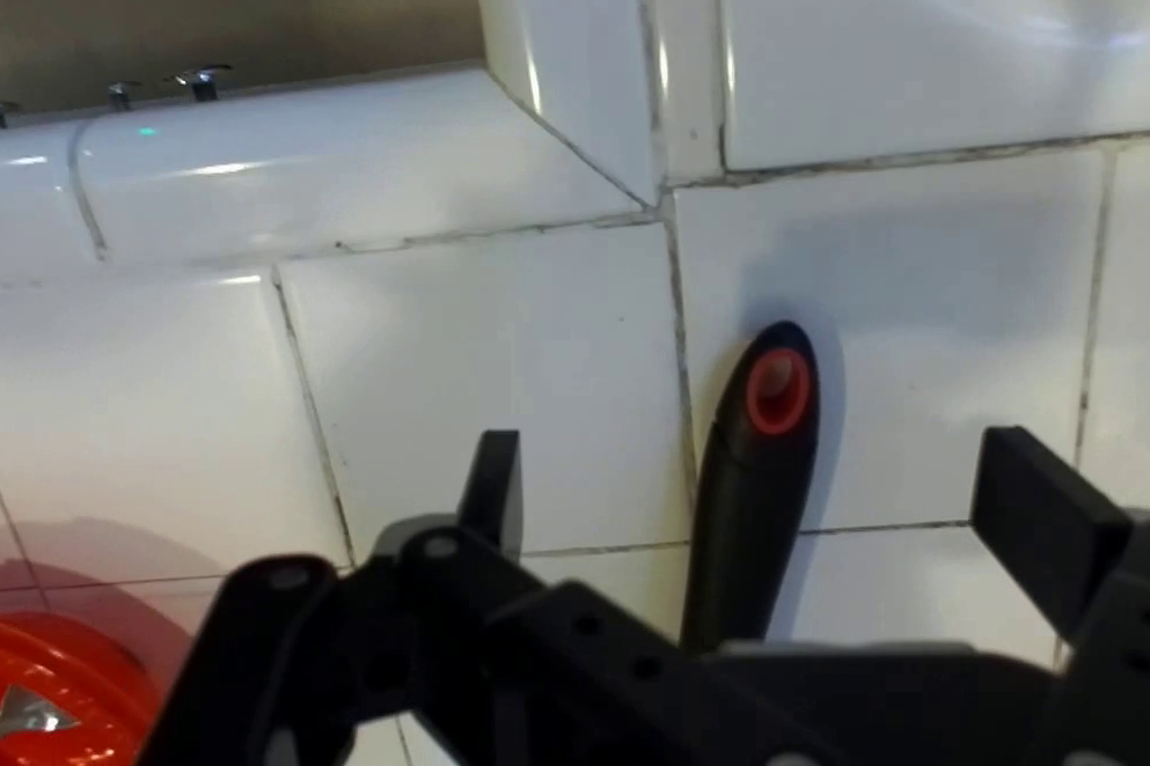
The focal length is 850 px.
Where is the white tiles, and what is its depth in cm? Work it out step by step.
Location: (484, 372)
Endpoints: (319, 415), (679, 382)
Apparent size = sqrt((679 - 319)**2 + (415 - 382)**2) = 362 px
Actual size ~ 10.8 cm
Depth = focal length * actual size / apparent size = 850 * 10.8 / 362 = 25.4 cm
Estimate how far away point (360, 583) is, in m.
0.115
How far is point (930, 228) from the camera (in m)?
0.224
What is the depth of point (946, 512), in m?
0.256
